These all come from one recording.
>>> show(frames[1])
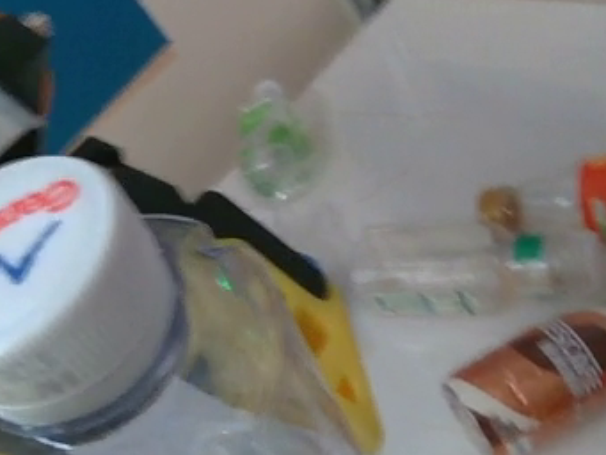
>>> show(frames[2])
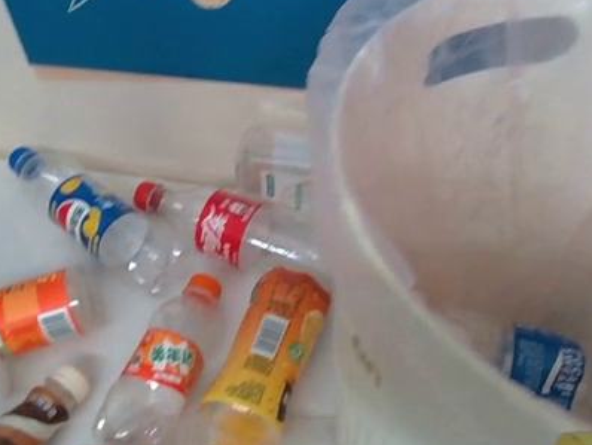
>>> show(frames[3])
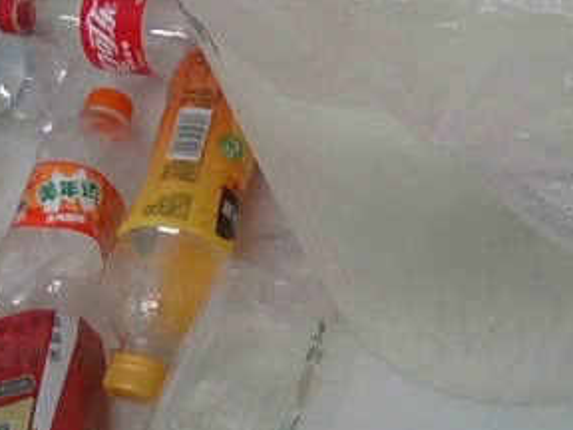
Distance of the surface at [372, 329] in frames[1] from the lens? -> 54.1 centimetres.
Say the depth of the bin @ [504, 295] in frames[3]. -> That's 25.7 centimetres.
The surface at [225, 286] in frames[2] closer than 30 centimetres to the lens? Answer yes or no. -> no
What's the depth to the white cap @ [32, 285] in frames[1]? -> 7.7 centimetres or so.
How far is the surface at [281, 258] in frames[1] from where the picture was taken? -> Its depth is about 16.7 centimetres.
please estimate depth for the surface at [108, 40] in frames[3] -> I'd say 50.0 centimetres.
